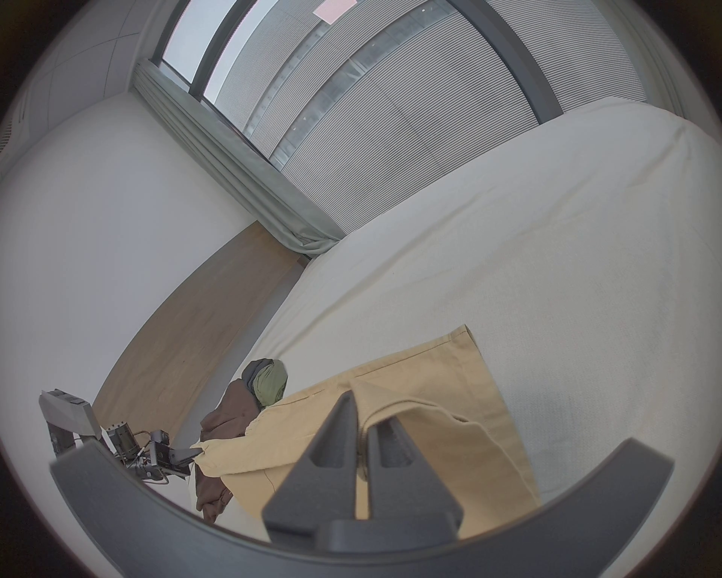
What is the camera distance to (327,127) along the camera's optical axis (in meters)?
0.840

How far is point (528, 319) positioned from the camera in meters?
0.168

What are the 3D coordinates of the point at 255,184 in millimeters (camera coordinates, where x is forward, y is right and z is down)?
(992, -626, -623)

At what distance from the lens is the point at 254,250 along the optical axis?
108.1 centimetres

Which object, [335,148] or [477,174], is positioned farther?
[335,148]

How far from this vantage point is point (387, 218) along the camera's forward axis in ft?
2.717

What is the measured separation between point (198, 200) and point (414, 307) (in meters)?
1.428

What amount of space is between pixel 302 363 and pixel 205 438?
0.376 metres

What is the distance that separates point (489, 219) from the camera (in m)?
0.327

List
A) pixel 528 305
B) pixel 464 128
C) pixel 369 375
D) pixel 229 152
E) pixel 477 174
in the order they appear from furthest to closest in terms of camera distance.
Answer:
1. pixel 229 152
2. pixel 464 128
3. pixel 477 174
4. pixel 369 375
5. pixel 528 305

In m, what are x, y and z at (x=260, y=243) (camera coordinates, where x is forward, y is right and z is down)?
(1.118, -0.624, -0.286)

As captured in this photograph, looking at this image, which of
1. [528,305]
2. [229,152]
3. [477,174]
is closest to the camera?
[528,305]

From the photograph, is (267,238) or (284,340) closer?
(284,340)

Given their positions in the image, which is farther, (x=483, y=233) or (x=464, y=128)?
(x=464, y=128)

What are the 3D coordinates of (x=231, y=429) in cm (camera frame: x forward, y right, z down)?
(35.2, -30.8, 33.2)

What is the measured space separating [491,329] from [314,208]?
114.3 centimetres

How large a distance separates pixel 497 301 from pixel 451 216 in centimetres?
31.1

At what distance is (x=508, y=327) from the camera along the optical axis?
0.182m

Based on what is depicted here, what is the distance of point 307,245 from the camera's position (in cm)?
118.4

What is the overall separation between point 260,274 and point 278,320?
380mm

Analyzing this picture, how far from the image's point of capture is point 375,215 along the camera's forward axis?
3.664ft

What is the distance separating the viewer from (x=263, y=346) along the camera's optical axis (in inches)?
29.11

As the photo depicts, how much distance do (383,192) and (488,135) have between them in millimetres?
617
